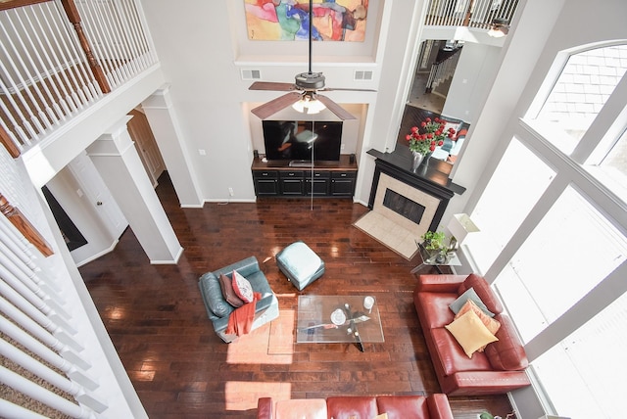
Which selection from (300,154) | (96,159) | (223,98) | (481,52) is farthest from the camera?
(481,52)

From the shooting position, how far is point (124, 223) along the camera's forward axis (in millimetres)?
5762

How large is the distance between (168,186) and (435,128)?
5.91 metres

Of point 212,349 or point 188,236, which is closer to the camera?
point 212,349

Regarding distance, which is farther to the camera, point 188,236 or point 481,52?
point 481,52

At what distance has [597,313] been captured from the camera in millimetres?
2588

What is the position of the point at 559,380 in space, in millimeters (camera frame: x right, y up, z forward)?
(2572, -1785, 3023)

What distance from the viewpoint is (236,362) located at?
390 centimetres

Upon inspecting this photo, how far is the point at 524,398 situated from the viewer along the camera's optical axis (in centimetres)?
334

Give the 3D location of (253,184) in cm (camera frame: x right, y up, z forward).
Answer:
(-131, 54, 631)

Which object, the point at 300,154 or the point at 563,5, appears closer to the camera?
the point at 563,5

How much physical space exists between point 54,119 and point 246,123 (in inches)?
127

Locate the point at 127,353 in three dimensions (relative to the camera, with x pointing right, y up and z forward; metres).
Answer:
(-2.55, -1.98, 3.97)

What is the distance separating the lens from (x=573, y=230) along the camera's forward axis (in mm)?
2924

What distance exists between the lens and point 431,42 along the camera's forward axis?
31.0ft

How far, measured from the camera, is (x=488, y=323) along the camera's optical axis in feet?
11.8

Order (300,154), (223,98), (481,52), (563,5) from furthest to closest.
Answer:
1. (481,52)
2. (300,154)
3. (223,98)
4. (563,5)

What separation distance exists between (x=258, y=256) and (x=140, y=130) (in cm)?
398

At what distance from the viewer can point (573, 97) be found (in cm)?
306

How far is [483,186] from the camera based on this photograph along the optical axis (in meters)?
4.26

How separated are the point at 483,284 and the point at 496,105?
2.42m

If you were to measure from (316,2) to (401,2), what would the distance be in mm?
1332

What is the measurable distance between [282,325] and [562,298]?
3403mm
